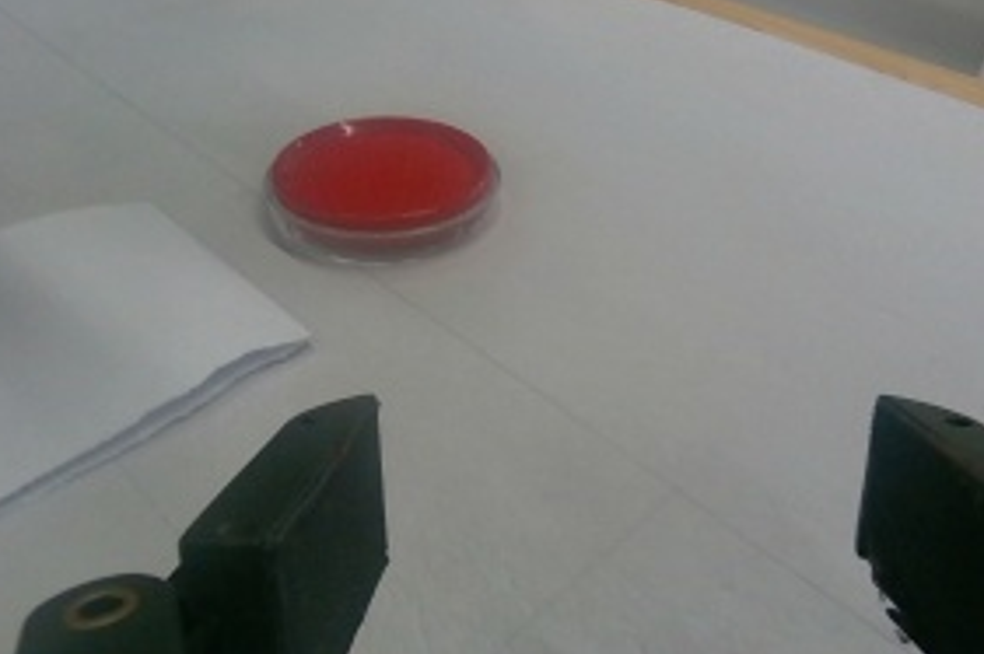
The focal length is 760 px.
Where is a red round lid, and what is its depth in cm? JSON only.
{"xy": [379, 173], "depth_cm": 26.3}
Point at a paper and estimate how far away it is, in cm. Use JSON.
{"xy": [19, 354], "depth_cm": 19.9}
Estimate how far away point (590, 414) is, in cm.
20.3
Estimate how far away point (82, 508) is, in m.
0.17
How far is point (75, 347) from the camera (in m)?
0.20
